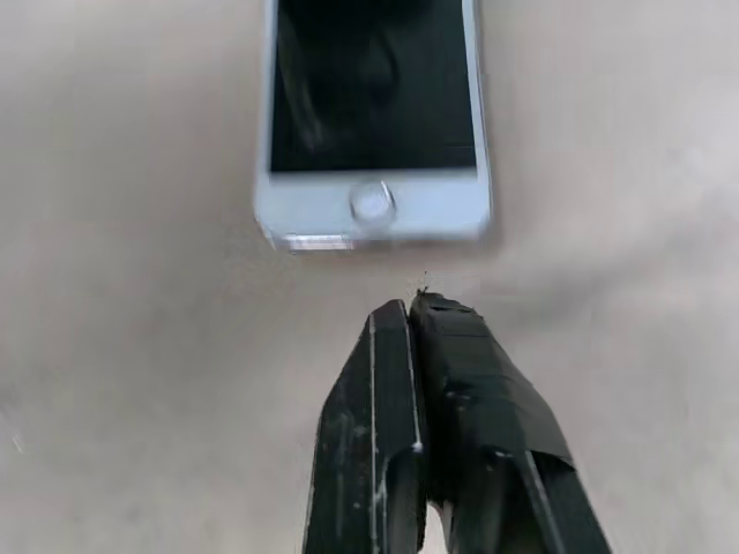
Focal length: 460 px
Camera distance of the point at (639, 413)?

116 mm

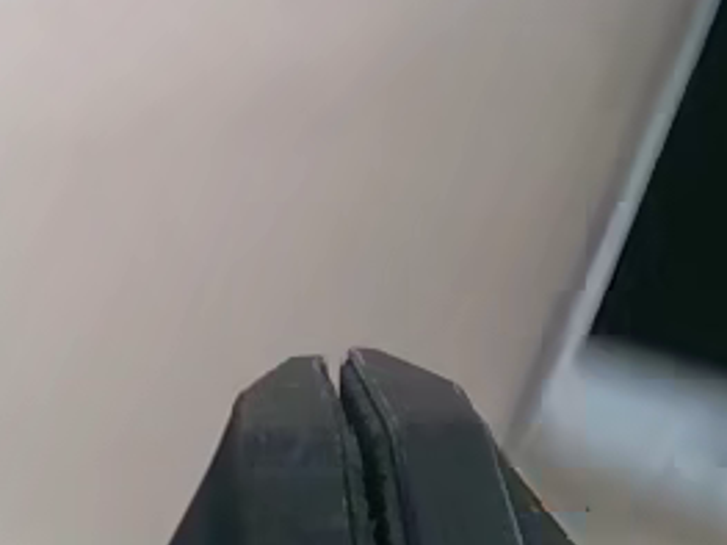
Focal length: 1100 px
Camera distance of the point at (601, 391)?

171 mm

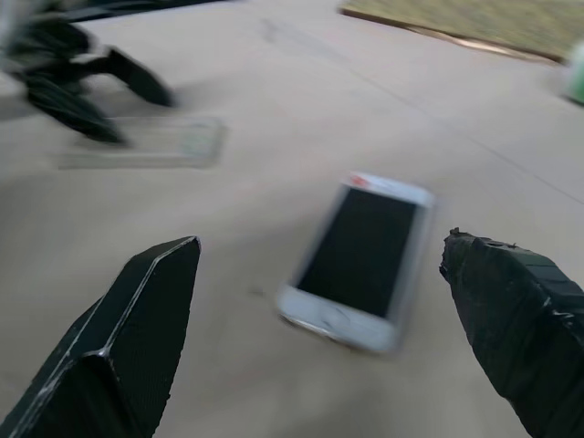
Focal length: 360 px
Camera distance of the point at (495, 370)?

75 mm

